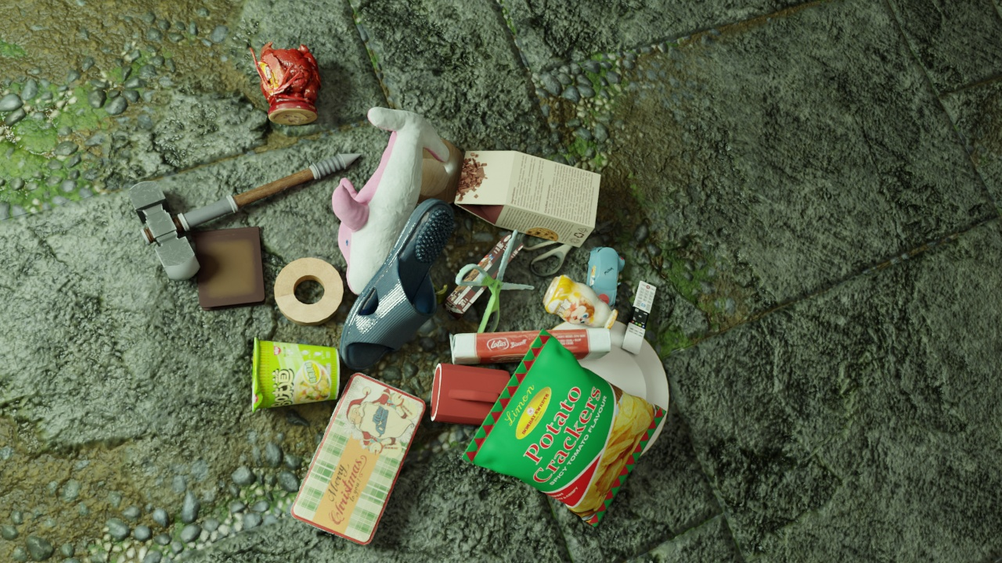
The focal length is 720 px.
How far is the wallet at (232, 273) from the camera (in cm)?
100.8
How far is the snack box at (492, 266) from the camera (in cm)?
106.2
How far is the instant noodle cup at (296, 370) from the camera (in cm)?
95.7
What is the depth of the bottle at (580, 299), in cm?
107.4
